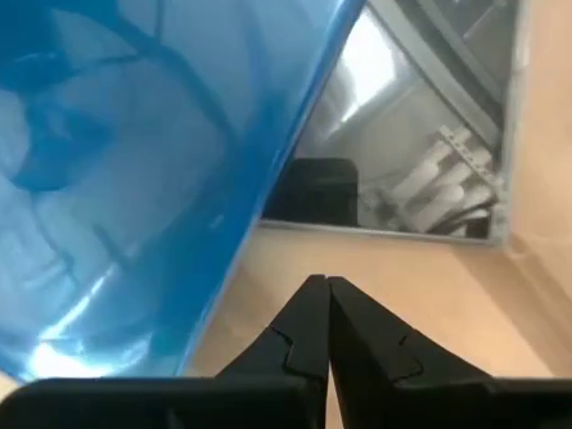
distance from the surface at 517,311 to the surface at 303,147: 9 centimeters
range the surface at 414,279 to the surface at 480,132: 5 centimeters
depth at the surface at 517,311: 13 centimeters
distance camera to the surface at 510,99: 13 centimeters
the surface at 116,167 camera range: 13 centimeters
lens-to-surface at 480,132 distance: 13 centimeters
